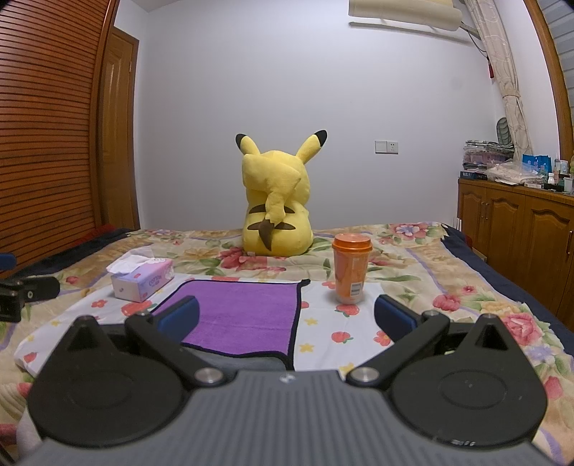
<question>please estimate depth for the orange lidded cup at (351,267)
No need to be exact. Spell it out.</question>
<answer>fifty centimetres</answer>
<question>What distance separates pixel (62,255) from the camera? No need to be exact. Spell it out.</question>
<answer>sixty-eight centimetres</answer>
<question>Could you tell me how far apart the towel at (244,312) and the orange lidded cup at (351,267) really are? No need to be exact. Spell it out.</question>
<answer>twenty-two centimetres</answer>
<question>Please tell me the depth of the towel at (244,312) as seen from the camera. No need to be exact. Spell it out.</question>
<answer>forty-nine centimetres</answer>
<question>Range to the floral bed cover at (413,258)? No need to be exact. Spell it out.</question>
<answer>eighty-one centimetres</answer>
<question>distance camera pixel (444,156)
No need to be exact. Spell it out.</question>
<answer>one hundred sixty-four centimetres</answer>
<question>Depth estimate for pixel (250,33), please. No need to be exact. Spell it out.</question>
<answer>one hundred fifty-seven centimetres</answer>
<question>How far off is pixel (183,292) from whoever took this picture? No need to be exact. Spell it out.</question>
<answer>fifty-seven centimetres</answer>
